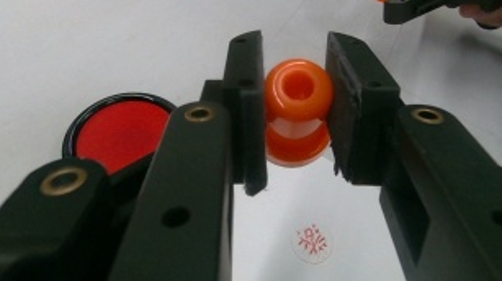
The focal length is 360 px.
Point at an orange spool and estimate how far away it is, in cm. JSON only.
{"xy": [296, 82], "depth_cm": 9.8}
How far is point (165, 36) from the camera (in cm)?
27.2
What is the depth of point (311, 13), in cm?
32.5
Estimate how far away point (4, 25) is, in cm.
24.8
